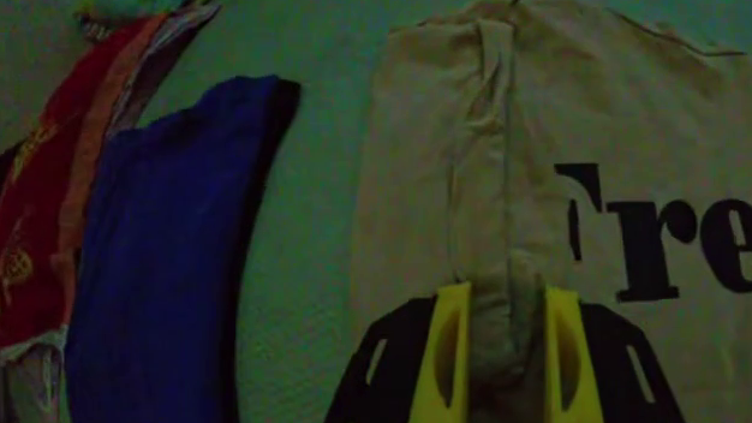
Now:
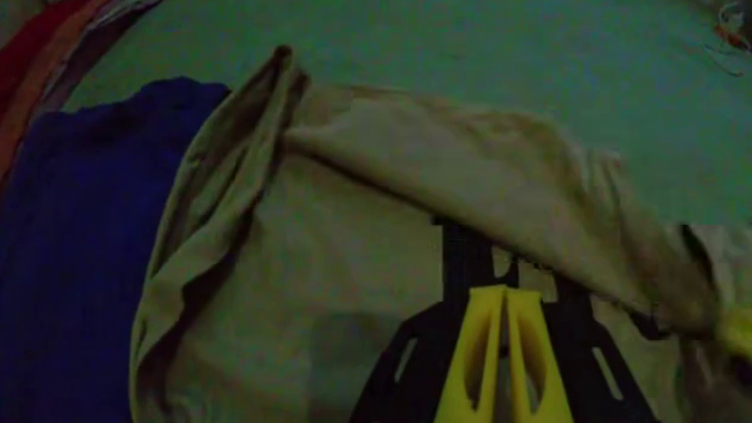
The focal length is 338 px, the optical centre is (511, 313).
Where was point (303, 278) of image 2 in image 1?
[368, 238]
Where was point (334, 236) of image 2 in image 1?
[396, 196]
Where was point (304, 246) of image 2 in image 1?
[368, 209]
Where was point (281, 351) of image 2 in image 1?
[349, 306]
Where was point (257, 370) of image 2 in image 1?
[328, 325]
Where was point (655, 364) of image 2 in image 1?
[745, 318]
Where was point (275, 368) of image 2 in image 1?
[344, 322]
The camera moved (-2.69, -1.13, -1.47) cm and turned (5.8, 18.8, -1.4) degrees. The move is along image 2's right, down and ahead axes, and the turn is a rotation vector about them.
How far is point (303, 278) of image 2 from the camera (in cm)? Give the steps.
Match in image 1: (368, 238)
Lens distortion: too large to triangulate
Depth by eye ≈ 18.3 cm
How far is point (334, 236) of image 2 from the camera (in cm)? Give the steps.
Match in image 1: (396, 196)
Lens distortion: too large to triangulate
Depth by eye ≈ 19.6 cm
